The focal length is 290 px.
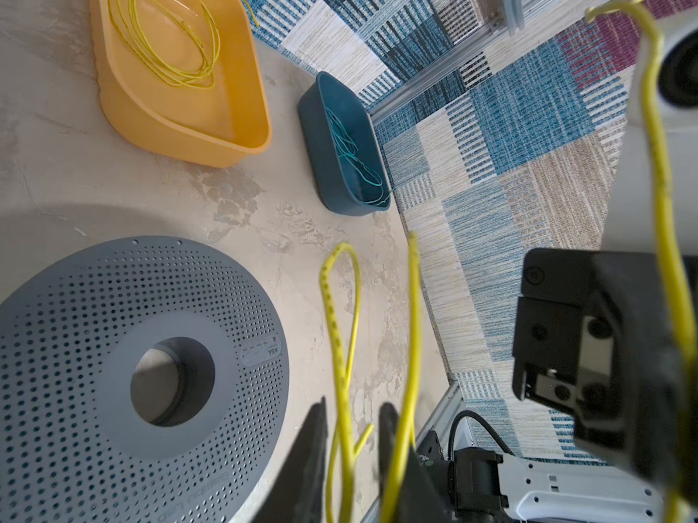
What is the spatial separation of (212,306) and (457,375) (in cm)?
70.7

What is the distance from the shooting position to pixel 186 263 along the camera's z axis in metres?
0.24

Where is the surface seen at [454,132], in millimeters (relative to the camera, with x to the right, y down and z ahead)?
(271, -311, 740)

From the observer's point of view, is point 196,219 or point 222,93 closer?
point 196,219

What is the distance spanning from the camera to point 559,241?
24.60 inches

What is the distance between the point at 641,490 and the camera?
33.7 centimetres

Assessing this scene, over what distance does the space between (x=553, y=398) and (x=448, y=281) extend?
667 mm

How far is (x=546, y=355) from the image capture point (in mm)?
131

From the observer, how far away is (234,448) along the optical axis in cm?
22.9

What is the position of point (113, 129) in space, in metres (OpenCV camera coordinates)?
(-0.228, -0.120, 0.283)

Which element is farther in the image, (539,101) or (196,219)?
(539,101)

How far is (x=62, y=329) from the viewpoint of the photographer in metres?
0.17

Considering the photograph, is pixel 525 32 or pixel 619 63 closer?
pixel 619 63

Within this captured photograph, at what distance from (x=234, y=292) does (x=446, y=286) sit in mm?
628

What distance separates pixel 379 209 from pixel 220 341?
37.1cm

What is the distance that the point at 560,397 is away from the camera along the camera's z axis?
12.8 cm

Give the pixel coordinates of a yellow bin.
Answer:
(188,118)

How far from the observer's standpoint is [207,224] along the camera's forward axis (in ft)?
1.10
